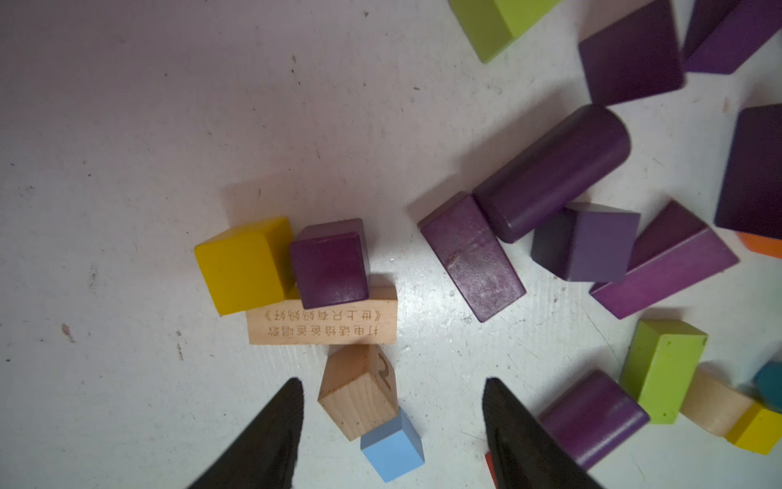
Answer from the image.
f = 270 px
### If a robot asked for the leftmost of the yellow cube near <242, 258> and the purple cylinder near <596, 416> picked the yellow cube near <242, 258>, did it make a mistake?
no

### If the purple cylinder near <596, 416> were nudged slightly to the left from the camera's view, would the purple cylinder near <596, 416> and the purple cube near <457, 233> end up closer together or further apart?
closer together

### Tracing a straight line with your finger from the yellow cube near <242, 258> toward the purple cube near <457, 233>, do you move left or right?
right

